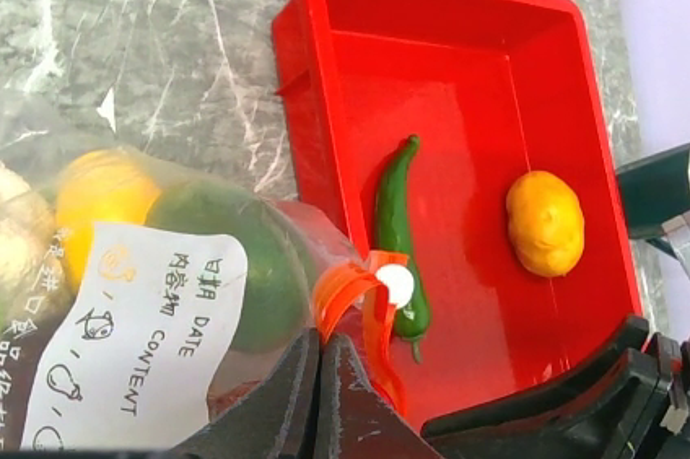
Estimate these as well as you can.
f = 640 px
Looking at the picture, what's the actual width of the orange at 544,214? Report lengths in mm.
I'd estimate 63 mm.

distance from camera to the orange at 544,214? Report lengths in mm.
About 527 mm from the camera.

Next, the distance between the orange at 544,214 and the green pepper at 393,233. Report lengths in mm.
I'd say 149 mm.

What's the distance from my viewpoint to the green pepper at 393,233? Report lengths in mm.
I'd estimate 457 mm.

